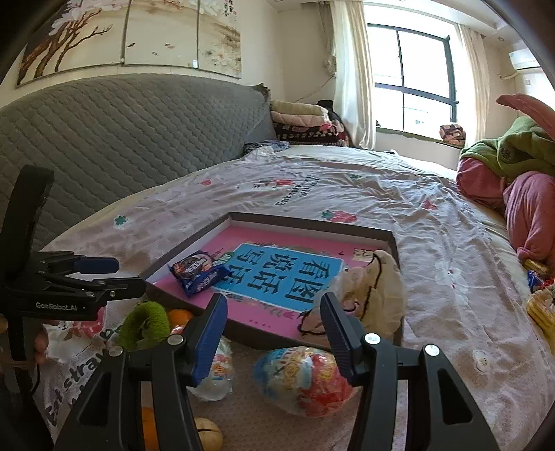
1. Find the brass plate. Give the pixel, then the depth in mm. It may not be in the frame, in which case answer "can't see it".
can't see it
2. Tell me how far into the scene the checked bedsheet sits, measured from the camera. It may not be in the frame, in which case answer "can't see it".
can't see it
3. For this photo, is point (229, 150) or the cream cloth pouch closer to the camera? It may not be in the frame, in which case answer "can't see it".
the cream cloth pouch
